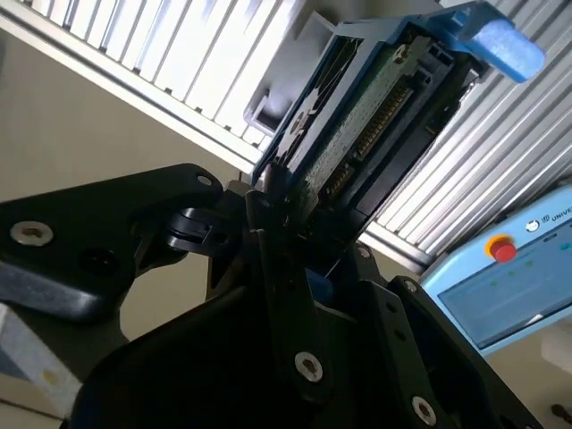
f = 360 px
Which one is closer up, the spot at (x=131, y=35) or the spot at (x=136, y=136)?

spot at (x=131, y=35)

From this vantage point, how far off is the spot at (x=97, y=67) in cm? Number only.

41.4

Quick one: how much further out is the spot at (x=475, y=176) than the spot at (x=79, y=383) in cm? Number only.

40.7

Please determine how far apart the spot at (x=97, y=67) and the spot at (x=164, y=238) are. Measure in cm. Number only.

40.1

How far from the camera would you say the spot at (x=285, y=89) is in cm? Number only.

40.8

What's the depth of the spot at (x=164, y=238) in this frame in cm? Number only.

10.5

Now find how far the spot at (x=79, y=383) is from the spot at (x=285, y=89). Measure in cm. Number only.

39.1

